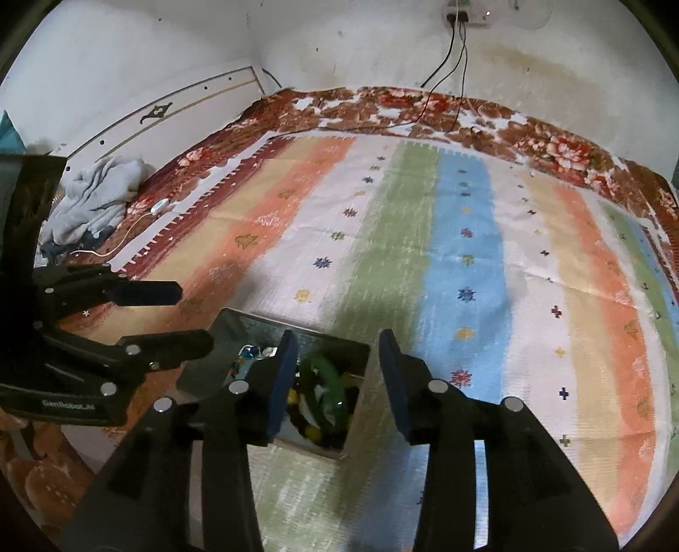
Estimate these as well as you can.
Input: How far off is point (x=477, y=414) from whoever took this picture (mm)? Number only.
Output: 65
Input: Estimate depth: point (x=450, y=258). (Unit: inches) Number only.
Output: 13.3
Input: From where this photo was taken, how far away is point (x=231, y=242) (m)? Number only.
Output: 0.388
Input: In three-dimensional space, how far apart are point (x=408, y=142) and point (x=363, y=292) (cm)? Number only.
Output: 50.1
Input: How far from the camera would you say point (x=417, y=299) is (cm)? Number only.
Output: 29.7
